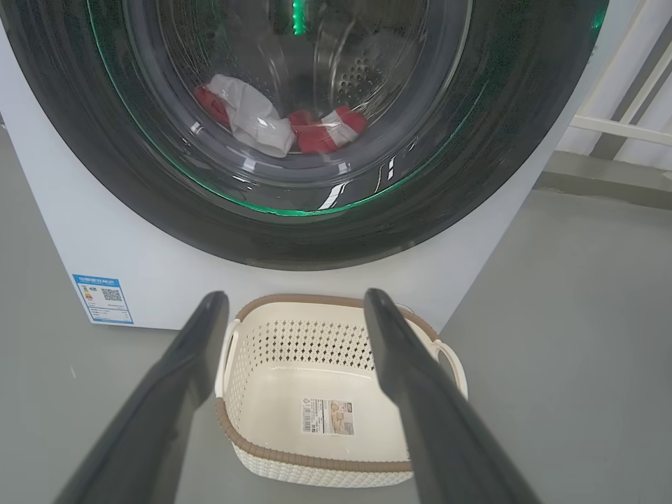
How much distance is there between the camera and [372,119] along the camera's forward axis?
438mm

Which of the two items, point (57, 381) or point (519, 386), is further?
point (519, 386)

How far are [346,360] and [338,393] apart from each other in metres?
0.058

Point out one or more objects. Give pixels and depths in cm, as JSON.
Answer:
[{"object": "washing machine door", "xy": [324, 242], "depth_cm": 40.7}, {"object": "perforated steel drum", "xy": [361, 80], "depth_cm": 43.0}, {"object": "clothes", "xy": [268, 125], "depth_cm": 45.0}]

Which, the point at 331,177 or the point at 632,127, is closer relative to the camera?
the point at 331,177

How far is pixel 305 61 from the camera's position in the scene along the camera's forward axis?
0.424 meters

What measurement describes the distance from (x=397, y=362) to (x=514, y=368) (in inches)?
28.57

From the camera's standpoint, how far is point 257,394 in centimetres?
53.3

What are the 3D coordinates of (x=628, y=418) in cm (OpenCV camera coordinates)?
(53.9, 30.8, 64.6)

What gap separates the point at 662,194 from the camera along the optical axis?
4.787 feet

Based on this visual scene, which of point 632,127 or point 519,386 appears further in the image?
point 632,127

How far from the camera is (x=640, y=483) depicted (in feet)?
1.803

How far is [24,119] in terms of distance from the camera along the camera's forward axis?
0.323 m

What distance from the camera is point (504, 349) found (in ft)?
2.366

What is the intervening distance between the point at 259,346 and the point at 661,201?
1.728m

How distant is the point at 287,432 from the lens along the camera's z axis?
1.624 feet

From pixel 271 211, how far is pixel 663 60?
1.676 m

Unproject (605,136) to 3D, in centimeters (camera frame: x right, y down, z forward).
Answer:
(117.6, -50.6, 160.6)
